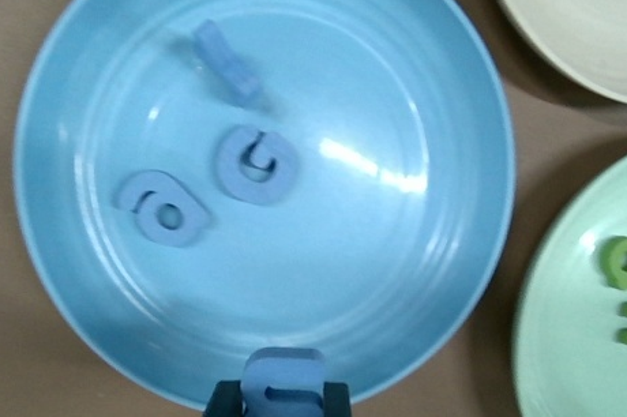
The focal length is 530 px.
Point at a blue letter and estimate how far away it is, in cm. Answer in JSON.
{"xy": [284, 406], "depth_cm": 14.8}
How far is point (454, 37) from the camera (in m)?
0.219
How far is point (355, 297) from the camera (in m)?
0.241
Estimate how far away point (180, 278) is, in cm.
22.4
